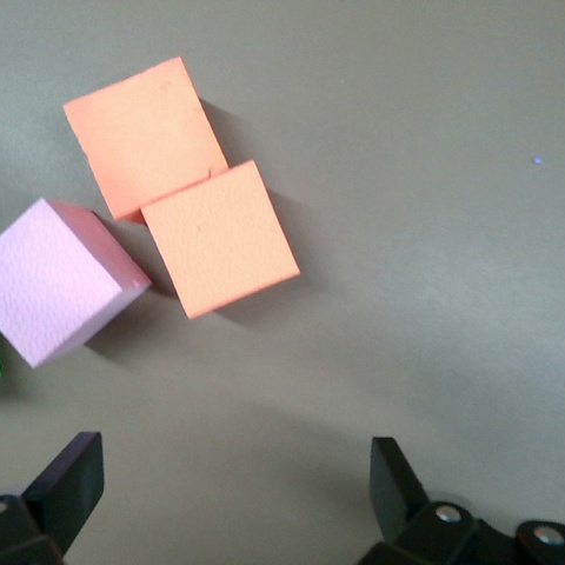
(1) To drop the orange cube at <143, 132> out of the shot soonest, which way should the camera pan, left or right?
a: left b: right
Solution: b: right
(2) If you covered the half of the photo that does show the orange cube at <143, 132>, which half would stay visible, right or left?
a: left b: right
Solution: b: right
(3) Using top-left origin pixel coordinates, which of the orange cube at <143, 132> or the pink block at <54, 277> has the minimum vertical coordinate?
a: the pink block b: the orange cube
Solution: b: the orange cube
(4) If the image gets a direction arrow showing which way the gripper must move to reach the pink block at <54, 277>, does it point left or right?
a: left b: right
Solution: a: left
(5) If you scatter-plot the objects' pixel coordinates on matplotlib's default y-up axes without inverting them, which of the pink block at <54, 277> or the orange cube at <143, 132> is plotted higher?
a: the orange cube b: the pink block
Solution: b: the pink block
